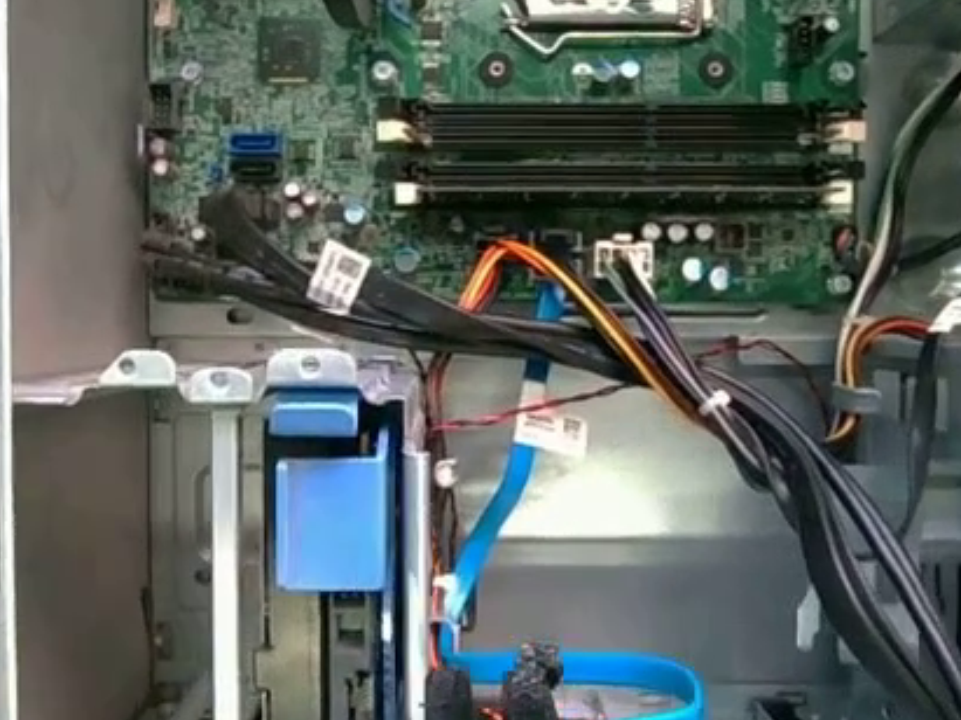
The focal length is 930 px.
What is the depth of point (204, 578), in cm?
33.9
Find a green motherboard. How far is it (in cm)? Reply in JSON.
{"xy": [576, 43], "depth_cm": 31.6}
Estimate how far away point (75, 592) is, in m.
0.262
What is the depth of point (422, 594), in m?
0.194
